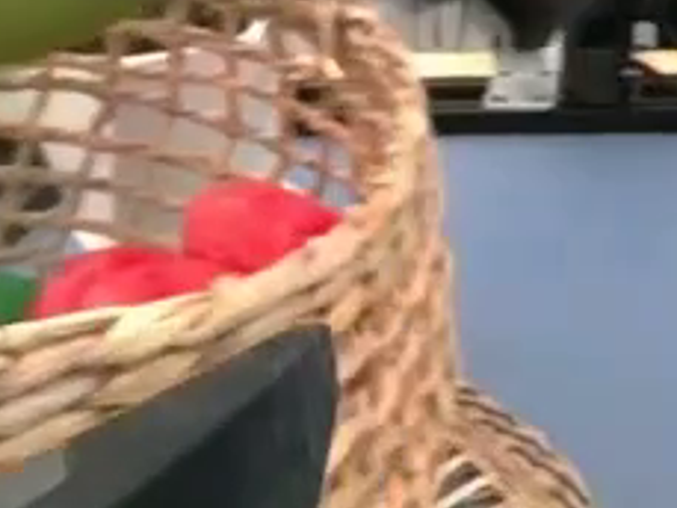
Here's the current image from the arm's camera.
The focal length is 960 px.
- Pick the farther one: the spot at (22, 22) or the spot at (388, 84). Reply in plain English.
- Of the spot at (22, 22) and the spot at (388, 84), the one with the larger depth is the spot at (388, 84).
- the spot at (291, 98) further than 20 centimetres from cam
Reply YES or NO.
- YES
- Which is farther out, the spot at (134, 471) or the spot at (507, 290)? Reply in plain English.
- Checking the spot at (134, 471) against the spot at (507, 290), the farther from the camera turns out to be the spot at (507, 290).
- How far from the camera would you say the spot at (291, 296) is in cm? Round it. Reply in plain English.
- The camera is separated from the spot at (291, 296) by 21 centimetres.
